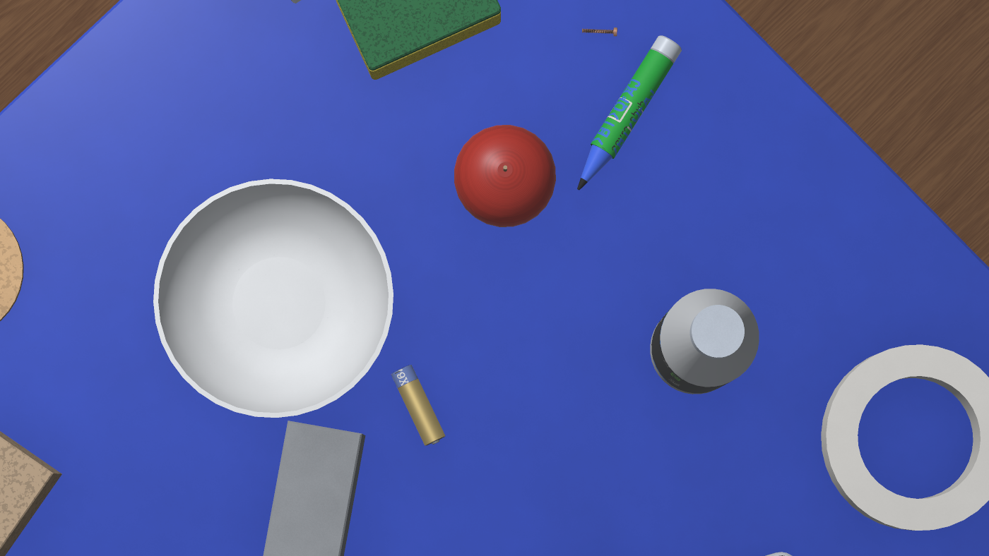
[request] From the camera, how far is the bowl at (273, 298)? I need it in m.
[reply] 1.57
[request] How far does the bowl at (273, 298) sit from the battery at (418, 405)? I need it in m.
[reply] 0.11
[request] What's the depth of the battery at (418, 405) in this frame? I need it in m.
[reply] 1.56
